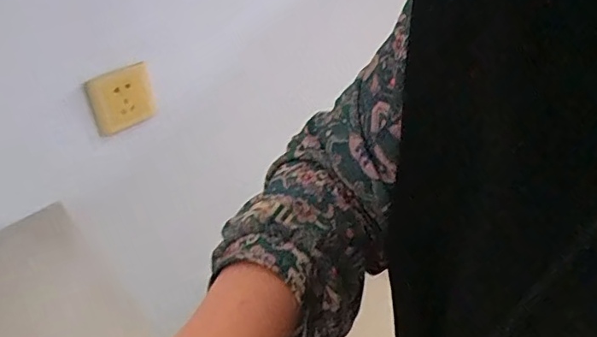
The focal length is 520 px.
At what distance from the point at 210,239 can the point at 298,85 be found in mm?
327

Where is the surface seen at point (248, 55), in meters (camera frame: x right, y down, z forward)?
(-0.075, -0.169, 0.776)

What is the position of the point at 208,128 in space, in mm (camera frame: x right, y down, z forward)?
(-149, -66, 868)

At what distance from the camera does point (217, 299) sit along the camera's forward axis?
295 millimetres

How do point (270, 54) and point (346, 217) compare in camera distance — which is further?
point (270, 54)

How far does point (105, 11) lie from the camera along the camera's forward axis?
20.51 inches

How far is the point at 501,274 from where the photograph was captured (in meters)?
0.407

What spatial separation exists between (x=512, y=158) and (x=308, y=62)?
560 millimetres

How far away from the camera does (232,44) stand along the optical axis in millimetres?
735

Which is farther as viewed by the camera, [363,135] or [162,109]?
[162,109]

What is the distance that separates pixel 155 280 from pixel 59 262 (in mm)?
515

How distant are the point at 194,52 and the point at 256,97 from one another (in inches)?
7.36

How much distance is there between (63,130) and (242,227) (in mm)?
475

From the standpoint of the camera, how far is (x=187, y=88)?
765mm

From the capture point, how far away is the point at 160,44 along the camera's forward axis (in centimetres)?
64.7

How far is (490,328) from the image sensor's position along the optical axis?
41.2 centimetres

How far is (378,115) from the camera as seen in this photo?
0.321 metres

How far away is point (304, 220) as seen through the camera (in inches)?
13.17

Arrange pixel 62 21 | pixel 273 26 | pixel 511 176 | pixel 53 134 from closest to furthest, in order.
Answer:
pixel 511 176
pixel 62 21
pixel 53 134
pixel 273 26

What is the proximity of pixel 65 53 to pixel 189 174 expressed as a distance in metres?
0.369

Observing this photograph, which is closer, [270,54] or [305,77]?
[270,54]

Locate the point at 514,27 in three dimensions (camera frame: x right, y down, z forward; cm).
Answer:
(14.0, -9.1, 33.6)

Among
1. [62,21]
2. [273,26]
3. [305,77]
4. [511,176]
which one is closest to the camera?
[511,176]
